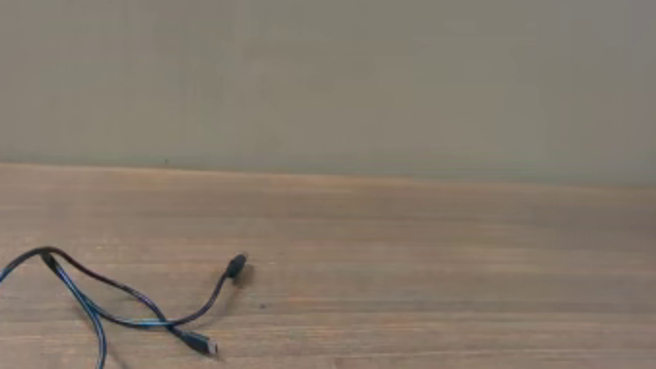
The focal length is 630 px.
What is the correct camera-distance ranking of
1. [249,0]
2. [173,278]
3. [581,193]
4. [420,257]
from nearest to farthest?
[173,278] < [420,257] < [249,0] < [581,193]

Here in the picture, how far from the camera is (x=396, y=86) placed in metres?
0.62

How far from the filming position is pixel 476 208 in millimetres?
601

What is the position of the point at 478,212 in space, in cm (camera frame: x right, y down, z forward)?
(13.9, 2.7, 59.7)

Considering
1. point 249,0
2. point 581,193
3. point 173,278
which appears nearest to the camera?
point 173,278

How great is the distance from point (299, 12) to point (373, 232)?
20.9 centimetres

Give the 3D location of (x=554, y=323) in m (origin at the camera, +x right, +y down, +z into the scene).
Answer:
(0.158, 0.098, 0.442)

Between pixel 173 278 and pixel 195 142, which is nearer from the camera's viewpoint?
pixel 173 278

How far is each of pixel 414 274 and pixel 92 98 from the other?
33.9cm

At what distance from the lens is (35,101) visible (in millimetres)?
580

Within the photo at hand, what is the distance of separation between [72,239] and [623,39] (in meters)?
0.54

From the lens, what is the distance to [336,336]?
402 mm

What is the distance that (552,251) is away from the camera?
54.0 cm

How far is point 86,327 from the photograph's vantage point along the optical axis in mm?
381

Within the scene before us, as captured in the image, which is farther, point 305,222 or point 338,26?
point 338,26

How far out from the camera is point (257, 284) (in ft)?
1.47

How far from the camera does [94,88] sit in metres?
0.58

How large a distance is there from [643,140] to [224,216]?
1.478ft

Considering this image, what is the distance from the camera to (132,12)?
0.56m

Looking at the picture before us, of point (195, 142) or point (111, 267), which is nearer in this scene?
point (111, 267)

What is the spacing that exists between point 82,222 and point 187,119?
156 mm

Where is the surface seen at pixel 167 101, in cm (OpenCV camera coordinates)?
(-15.2, -7.7, 59.8)

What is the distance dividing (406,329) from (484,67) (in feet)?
1.02
